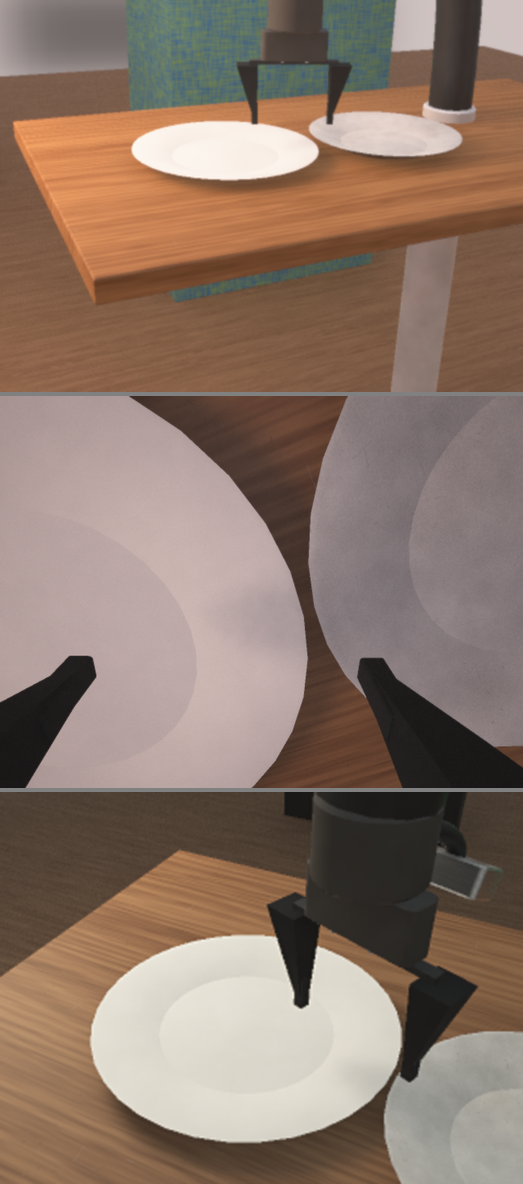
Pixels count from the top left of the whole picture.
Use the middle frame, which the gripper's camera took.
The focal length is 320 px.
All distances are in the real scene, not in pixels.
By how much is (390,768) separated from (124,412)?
0.239m

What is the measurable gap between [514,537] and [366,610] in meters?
0.076

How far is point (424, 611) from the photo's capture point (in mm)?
162

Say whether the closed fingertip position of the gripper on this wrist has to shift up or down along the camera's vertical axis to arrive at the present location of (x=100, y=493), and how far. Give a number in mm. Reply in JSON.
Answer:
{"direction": "up", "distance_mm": 69}

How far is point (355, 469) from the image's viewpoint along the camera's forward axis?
12.4cm

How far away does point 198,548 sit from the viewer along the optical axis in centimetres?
13.9

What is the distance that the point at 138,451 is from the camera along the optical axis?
12.2 centimetres

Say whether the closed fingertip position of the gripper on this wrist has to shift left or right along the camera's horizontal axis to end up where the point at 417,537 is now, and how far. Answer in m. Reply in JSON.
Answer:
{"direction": "right", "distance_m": 0.084}

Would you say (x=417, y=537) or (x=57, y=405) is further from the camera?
(x=417, y=537)

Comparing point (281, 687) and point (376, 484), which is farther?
point (281, 687)

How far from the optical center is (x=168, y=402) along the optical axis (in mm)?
129

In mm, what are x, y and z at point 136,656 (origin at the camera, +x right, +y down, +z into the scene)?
(-65, 33, 167)

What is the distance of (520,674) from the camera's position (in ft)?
0.568

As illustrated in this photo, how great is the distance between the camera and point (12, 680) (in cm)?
17.0

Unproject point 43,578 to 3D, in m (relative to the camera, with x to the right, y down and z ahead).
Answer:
(-0.101, -0.006, 0.150)

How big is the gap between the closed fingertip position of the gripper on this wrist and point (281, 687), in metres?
0.051

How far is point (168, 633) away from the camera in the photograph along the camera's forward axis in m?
0.162

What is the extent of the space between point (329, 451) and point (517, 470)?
0.286ft

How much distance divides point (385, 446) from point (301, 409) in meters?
0.037

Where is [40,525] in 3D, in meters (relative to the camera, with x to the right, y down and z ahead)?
(-0.096, -0.029, 0.141)

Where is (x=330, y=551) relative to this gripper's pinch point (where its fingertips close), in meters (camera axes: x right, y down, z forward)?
(0.041, -0.046, 0.012)

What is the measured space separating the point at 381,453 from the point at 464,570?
7.3 cm

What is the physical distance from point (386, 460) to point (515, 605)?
0.104 meters

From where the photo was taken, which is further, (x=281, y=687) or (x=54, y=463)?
(x=281, y=687)

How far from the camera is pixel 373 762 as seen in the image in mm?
205
